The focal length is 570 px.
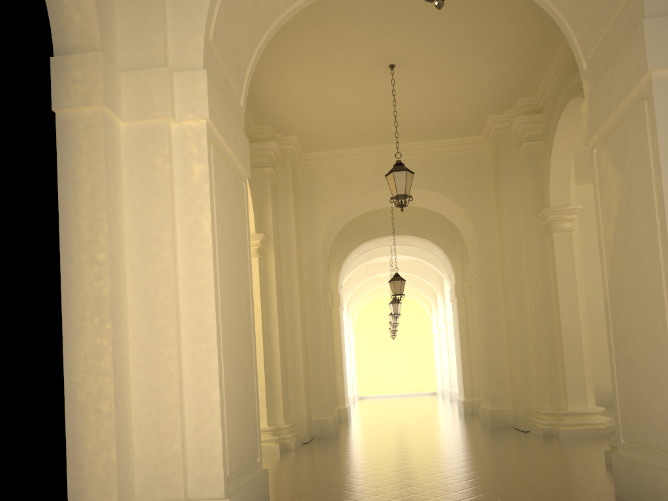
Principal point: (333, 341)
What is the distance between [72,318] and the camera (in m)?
4.41

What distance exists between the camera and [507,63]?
32.6ft

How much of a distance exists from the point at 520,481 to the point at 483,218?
7859 mm

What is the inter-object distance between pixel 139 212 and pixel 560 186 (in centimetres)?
851

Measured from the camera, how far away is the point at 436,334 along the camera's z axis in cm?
3389

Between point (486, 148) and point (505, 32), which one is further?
point (486, 148)

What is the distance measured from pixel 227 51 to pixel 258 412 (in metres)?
3.58

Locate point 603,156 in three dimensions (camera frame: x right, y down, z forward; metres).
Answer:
(2.61, -1.79, 5.54)

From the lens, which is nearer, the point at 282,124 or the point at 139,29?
the point at 139,29

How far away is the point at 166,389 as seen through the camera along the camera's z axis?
4617mm

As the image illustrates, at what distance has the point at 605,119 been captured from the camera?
211 inches

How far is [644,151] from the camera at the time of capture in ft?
15.4

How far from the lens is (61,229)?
176 inches

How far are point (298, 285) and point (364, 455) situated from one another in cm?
429

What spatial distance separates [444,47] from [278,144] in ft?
13.8

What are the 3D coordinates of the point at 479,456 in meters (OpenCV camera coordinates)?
(2.24, 1.76, 8.78)

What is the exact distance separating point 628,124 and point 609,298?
1.61m

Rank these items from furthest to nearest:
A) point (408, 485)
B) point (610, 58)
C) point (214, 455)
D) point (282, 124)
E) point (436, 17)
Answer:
point (282, 124) → point (436, 17) → point (408, 485) → point (610, 58) → point (214, 455)

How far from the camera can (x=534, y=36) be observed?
9.17m

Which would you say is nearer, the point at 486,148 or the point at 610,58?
the point at 610,58

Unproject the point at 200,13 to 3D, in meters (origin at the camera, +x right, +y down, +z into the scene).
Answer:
(-1.14, -2.81, 4.89)

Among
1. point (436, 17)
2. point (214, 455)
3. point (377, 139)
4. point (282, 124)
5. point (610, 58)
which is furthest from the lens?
point (377, 139)

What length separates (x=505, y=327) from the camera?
501 inches
